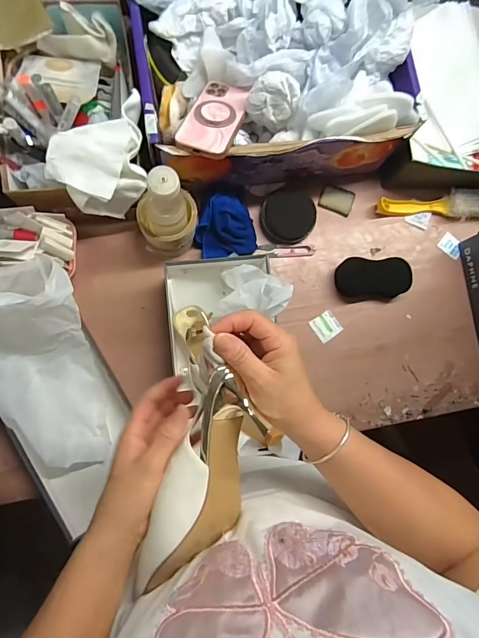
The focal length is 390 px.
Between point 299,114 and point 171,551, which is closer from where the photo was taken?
point 171,551

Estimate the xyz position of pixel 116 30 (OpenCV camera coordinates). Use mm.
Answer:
(-190, -444, 593)

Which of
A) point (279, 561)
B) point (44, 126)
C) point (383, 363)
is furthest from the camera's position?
point (383, 363)

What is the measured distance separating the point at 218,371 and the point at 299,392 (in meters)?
0.07

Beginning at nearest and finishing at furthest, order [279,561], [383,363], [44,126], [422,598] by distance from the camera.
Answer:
1. [422,598]
2. [279,561]
3. [44,126]
4. [383,363]

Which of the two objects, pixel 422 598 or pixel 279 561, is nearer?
pixel 422 598

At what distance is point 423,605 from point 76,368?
51.5 cm

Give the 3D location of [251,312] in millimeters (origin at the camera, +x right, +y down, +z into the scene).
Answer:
(10, -6, 335)

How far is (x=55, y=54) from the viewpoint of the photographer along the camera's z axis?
1.992 feet

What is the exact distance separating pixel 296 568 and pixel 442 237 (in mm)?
630

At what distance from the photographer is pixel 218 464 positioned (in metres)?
0.34

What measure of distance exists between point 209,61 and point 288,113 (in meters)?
0.14

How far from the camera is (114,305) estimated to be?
0.62 metres

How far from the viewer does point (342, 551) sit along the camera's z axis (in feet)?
0.91

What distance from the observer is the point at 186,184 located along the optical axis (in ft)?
1.98

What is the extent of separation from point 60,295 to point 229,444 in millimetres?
292

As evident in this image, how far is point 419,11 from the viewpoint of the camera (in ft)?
2.20

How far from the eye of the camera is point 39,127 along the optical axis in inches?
21.45

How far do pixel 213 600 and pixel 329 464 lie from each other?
164 mm

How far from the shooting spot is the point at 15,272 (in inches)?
20.78

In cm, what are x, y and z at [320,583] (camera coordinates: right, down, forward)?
(5.3, 17.4, 25.3)

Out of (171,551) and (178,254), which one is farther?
(178,254)

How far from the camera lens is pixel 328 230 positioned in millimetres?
672
